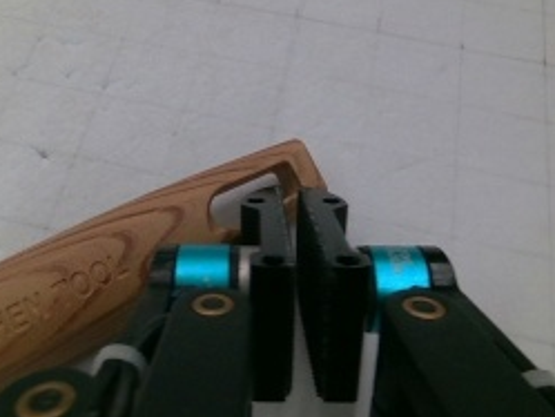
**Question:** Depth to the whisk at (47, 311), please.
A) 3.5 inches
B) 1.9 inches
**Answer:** A) 3.5 inches

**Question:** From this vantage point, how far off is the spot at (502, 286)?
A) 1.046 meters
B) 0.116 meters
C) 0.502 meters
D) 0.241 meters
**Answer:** B) 0.116 meters

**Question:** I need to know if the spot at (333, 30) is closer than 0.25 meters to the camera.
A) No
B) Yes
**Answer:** B) Yes

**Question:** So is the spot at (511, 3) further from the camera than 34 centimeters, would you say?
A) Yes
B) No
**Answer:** B) No

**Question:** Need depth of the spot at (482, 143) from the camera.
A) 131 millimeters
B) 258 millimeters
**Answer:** A) 131 millimeters

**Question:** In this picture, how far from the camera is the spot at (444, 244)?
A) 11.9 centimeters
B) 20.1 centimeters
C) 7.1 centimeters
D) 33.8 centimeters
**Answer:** A) 11.9 centimeters

